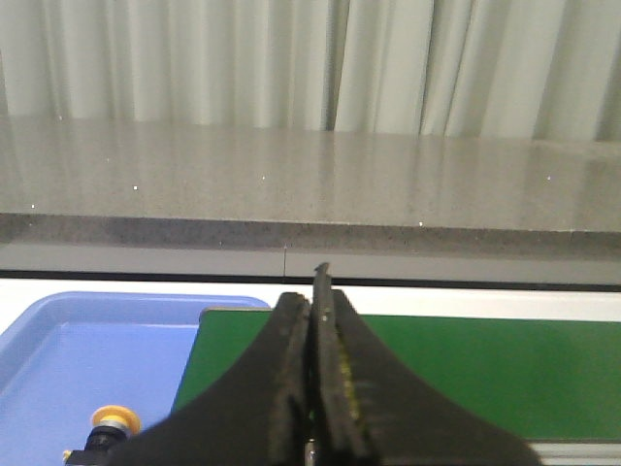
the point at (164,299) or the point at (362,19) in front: the point at (164,299)
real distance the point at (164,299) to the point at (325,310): 473 millimetres
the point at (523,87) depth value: 1155 millimetres
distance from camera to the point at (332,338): 91 millimetres
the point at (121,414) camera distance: 379 millimetres
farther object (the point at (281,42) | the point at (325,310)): the point at (281,42)
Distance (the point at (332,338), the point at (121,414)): 353 millimetres
